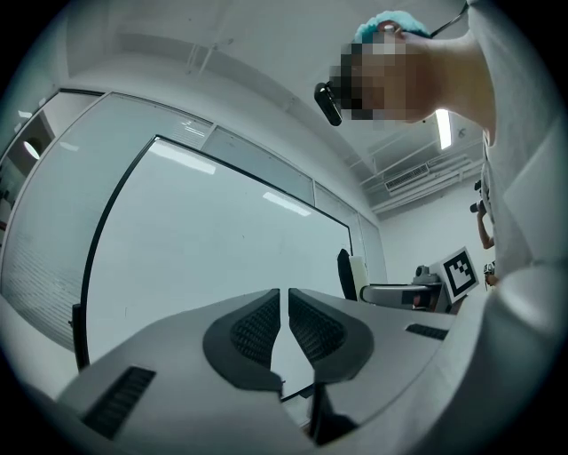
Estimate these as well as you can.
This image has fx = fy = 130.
Along the camera's viewing axis, point column 376, row 195 is 2.76 m out.
In camera coordinates, point column 342, row 165 has a depth of 2.23 m.
The distance between the camera and the whiteboard at column 222, row 249 comes out to 0.37 m.
Point column 394, row 181 is at a depth of 2.10 m.
